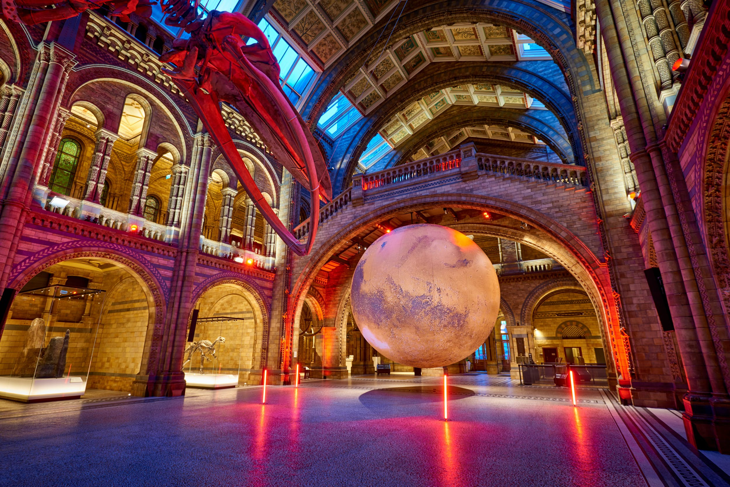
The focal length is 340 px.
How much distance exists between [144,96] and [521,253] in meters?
20.7

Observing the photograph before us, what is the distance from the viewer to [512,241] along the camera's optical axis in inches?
816

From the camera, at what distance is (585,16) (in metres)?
11.0

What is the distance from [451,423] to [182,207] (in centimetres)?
1160

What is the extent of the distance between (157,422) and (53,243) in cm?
650

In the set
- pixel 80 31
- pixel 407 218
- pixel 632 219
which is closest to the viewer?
pixel 632 219

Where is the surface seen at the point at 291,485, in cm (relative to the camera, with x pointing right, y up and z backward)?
(-62, -205, -285)

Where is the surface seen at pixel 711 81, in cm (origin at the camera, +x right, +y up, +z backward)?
(395, 185, -384)

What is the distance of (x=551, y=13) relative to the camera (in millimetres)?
13211

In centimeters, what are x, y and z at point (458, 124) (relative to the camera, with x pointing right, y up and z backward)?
(627, 793, -2253)

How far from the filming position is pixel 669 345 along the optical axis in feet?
26.3

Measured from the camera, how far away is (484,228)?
15242 mm

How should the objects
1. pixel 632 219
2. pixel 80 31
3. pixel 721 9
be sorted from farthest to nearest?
pixel 80 31 > pixel 632 219 > pixel 721 9

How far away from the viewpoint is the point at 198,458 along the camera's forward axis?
360 centimetres

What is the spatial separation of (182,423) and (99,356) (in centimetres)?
1031

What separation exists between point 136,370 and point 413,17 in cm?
1934

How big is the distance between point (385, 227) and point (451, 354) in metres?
10.8

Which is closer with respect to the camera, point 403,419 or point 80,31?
point 403,419

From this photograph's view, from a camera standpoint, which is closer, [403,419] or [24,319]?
[403,419]

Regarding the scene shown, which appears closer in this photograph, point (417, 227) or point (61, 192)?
point (417, 227)

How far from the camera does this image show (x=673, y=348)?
8.00 meters

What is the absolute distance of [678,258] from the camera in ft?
16.2

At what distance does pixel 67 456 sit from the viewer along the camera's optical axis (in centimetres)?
372
